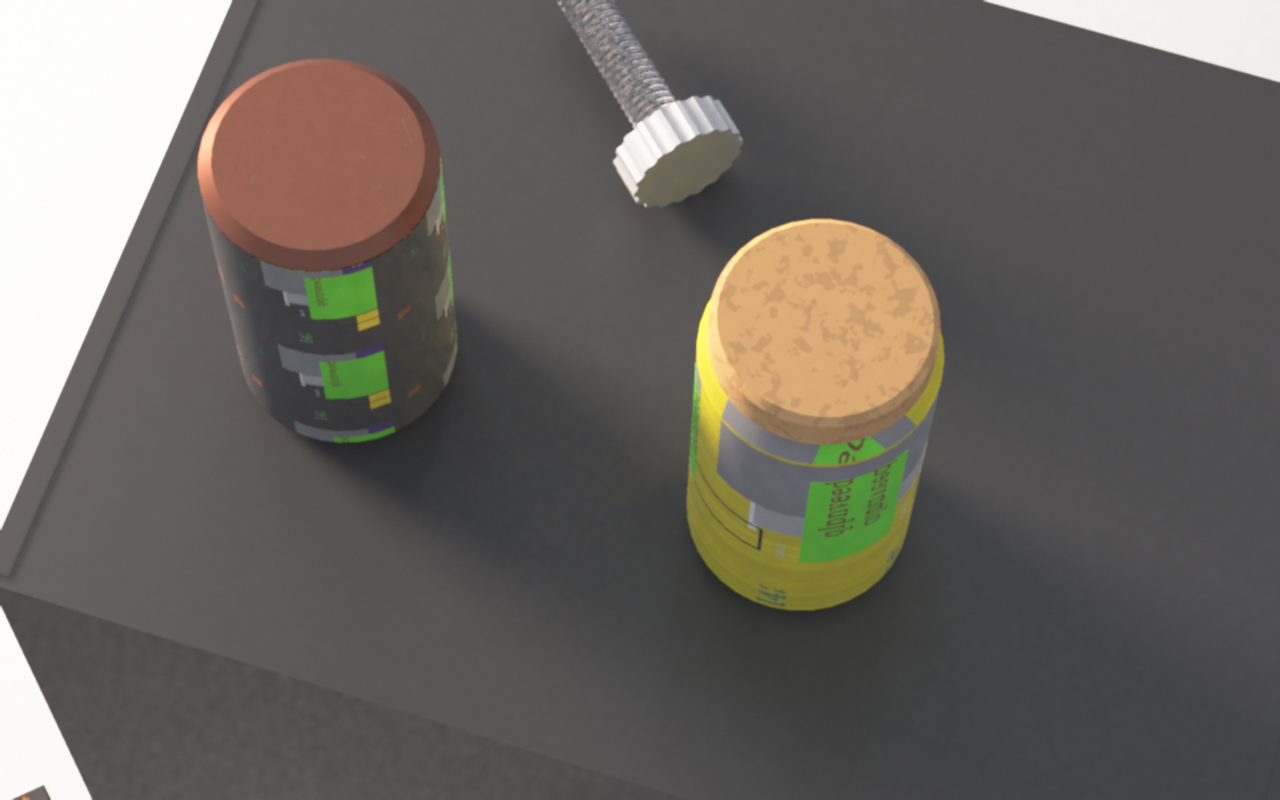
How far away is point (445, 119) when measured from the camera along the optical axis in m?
1.010

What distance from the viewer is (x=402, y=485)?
0.957 metres

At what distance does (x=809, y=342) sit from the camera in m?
0.831

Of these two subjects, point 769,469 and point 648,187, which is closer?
point 769,469

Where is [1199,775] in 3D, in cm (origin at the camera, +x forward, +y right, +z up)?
(92.1, 16.2, -10.9)

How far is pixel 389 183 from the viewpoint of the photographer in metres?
0.861

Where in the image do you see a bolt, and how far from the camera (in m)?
(662, 124), 0.967 m

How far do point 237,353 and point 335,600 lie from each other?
87 mm

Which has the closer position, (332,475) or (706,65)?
(332,475)

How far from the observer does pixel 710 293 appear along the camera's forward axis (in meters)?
0.985

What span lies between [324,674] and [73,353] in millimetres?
663

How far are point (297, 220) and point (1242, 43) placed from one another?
35.14 inches

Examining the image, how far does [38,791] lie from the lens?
1.416 m

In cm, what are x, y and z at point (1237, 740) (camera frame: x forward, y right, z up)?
(92.6, 17.4, -9.9)

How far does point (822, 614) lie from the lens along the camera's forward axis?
0.941 m

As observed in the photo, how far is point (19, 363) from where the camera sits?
155.6 centimetres

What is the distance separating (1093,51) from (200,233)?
0.953ft

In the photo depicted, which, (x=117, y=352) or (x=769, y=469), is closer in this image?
(x=769, y=469)

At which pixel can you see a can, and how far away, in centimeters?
(332,247), 85.3 centimeters
